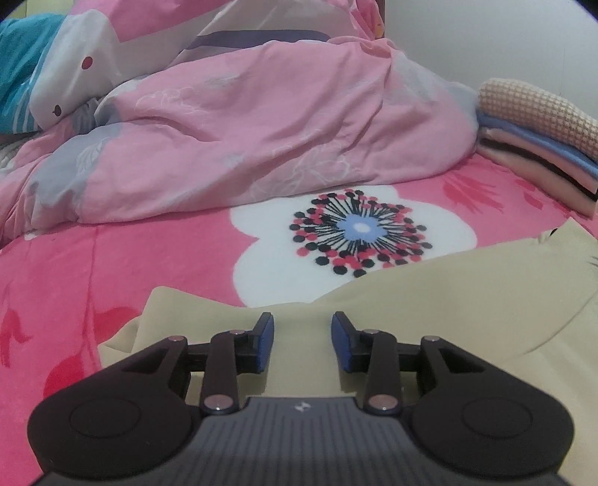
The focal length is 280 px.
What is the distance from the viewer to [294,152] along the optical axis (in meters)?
0.306

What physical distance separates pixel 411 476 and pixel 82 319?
247 millimetres

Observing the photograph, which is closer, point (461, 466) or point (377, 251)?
point (461, 466)

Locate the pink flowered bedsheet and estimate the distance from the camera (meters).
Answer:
(123,269), 0.222 meters

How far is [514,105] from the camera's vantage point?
35.0 centimetres

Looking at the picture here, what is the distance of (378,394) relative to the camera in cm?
6.5

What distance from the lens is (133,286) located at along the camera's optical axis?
0.680 feet

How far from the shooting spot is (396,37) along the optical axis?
1361 mm

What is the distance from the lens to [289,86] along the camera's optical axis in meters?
0.337

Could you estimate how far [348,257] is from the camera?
23.7 centimetres

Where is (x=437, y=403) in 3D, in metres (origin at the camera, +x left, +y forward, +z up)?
(-0.035, 0.057, -0.037)

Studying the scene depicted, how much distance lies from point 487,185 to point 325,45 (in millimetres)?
341

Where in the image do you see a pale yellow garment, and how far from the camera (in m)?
(429, 298), 0.166 m

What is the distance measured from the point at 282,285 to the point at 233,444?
6.55 inches

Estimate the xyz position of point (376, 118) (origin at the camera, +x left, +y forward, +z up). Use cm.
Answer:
(-10.5, 34.5, 19.1)

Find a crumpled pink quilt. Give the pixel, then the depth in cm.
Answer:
(243, 131), 32.6 cm

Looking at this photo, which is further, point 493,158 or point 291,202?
point 493,158

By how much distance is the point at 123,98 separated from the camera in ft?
0.998

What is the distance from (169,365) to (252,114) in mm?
346

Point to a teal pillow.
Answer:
(19,75)
